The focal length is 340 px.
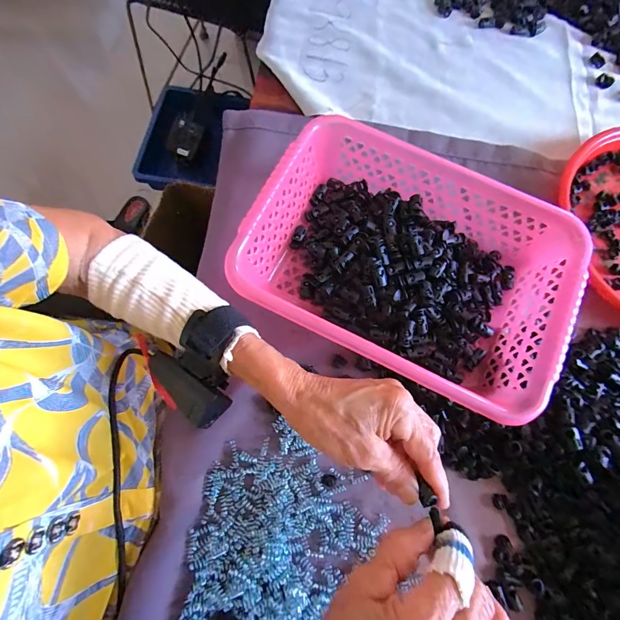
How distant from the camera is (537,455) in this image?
0.324 metres

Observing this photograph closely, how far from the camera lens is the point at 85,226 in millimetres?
254

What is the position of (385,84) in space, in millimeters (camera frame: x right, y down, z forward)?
(104, -310, 470)

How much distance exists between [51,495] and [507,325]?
1.381 feet

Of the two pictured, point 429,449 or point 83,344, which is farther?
point 83,344

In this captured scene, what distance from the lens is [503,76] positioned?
1.603 ft

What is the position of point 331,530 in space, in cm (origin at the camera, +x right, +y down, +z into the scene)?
(2.0, 20.8, 32.3)

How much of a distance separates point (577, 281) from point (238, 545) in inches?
15.70

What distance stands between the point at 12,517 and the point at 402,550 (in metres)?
0.229

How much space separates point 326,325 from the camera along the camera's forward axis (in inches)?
11.98

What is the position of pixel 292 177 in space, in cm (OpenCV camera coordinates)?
(-1.8, -13.7, 35.3)

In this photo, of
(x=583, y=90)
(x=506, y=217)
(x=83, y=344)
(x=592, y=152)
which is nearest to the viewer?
(x=83, y=344)

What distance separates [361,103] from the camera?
1.516ft

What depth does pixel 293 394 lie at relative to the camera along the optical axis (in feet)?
0.766

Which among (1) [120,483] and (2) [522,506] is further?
(2) [522,506]

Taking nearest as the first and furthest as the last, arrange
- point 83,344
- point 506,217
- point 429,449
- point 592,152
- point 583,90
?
point 429,449, point 83,344, point 506,217, point 592,152, point 583,90

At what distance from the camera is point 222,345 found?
0.808ft

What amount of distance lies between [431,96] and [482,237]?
231mm

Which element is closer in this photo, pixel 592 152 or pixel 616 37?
pixel 592 152

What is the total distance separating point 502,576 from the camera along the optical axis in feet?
1.037

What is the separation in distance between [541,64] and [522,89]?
0.052 metres

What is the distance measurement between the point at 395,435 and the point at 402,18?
58.9 cm

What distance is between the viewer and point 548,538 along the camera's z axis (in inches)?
12.57
